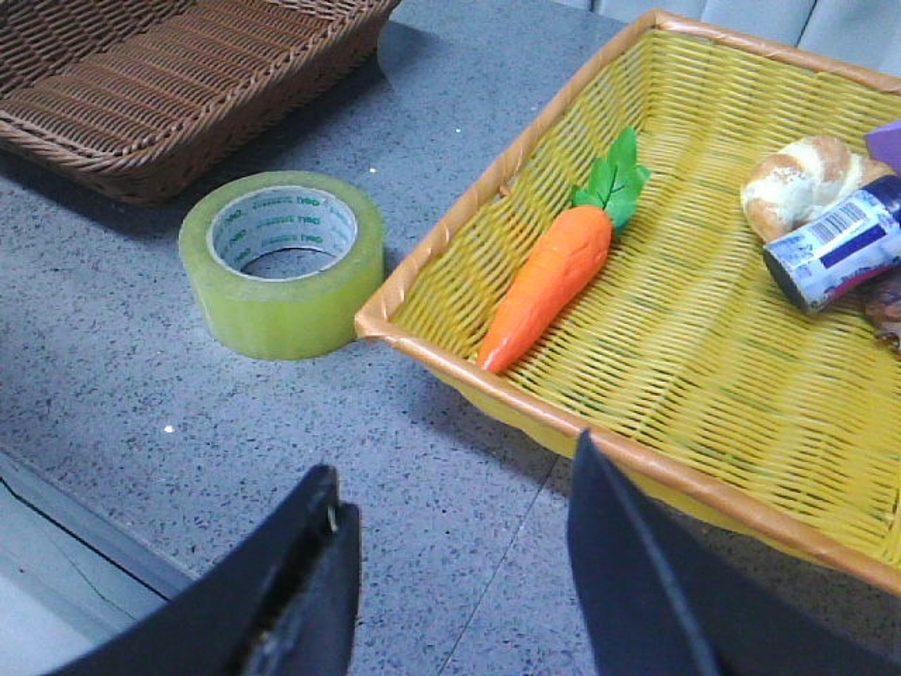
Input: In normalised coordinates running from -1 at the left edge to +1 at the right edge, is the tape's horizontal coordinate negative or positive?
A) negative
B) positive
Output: A
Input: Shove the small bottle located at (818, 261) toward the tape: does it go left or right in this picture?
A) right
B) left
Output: B
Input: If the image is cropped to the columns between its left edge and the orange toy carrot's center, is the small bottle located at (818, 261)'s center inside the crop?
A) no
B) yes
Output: A
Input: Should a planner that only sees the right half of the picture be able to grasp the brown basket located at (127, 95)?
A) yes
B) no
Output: B
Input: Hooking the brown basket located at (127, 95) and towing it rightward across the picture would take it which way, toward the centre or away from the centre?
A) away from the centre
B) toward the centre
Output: B
